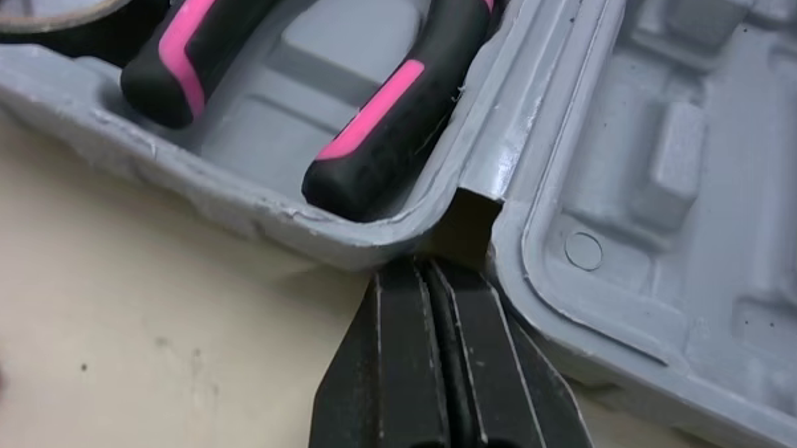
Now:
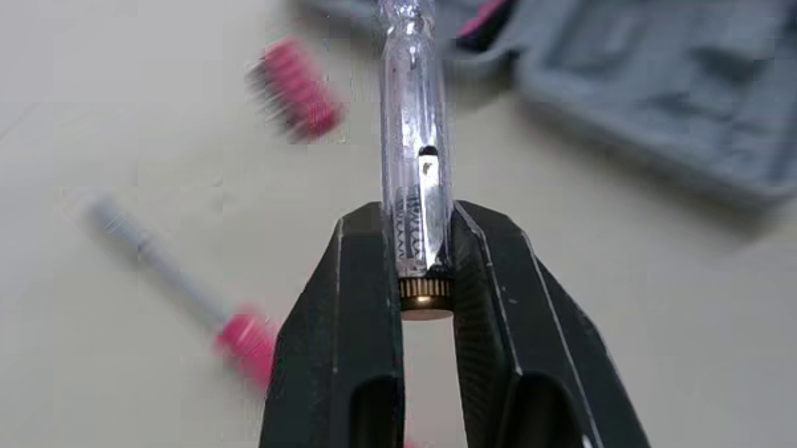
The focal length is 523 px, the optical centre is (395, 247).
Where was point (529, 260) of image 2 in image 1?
on the gripper
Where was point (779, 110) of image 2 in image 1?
out of view
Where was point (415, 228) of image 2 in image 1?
moved
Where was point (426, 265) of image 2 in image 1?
moved
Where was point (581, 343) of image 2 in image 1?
on the gripper
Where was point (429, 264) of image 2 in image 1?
moved
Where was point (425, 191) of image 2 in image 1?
moved
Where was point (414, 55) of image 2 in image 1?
moved
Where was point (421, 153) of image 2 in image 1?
moved
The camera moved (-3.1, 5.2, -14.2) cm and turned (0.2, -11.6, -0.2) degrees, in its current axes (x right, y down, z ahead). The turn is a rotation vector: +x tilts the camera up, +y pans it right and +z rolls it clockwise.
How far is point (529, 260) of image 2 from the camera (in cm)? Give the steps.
Same point in image 1: it moves with the camera, so can't triangulate
Estimated depth ≈ 7.2 cm
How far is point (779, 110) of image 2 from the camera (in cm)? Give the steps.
Same point in image 1: out of view, so can't triangulate
Estimated depth ≈ 21.8 cm
